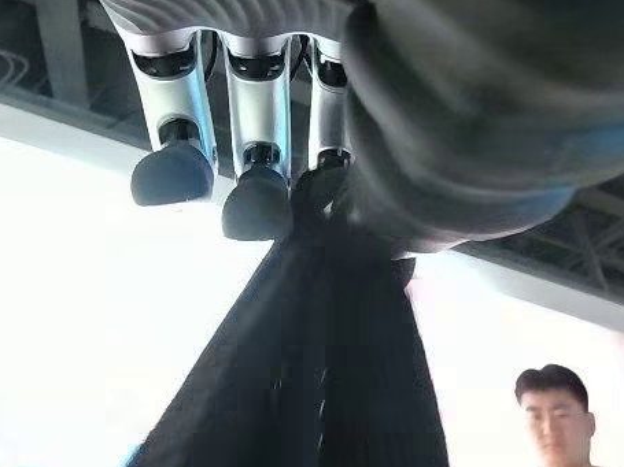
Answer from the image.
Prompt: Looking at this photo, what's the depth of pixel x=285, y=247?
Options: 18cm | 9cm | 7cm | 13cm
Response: 9cm

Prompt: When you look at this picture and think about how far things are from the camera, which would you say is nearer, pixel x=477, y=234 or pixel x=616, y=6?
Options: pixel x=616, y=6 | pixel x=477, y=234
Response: pixel x=616, y=6

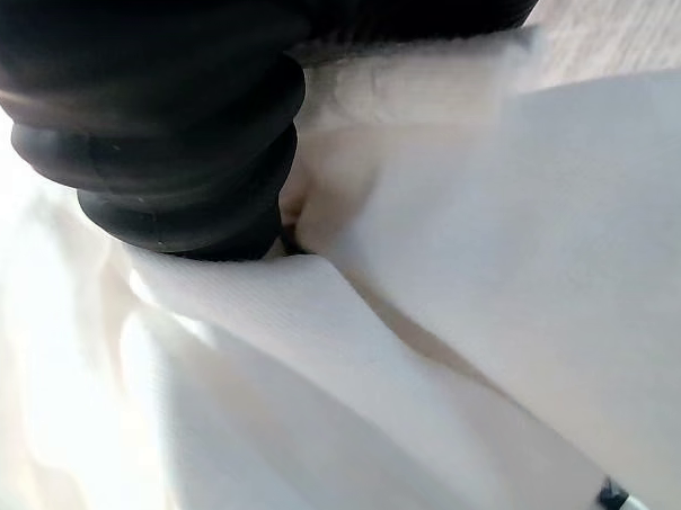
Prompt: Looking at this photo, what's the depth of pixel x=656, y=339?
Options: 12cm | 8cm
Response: 8cm

